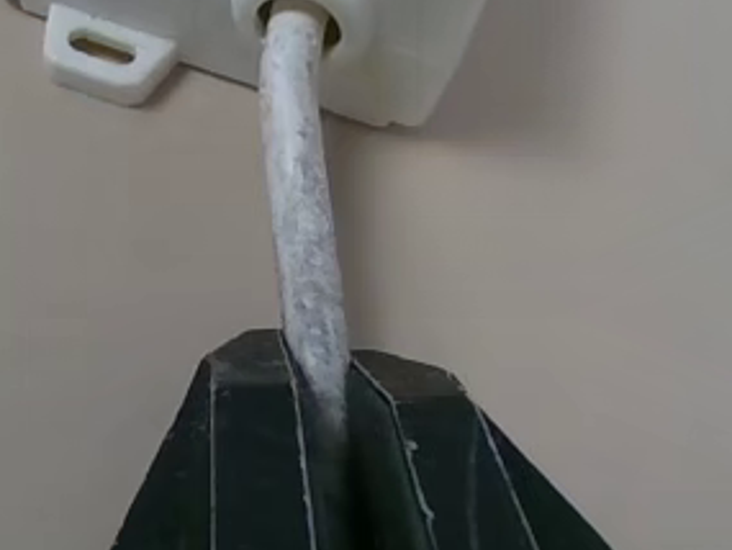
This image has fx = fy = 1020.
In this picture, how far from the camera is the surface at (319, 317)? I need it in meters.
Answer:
It's about 0.090 meters away.
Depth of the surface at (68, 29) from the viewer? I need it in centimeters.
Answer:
Roughly 12.6 centimeters from the viewpoint.
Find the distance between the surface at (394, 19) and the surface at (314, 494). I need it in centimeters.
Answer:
About 6.9 centimeters apart.
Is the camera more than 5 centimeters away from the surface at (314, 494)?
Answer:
Yep
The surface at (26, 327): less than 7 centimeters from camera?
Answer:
Nope
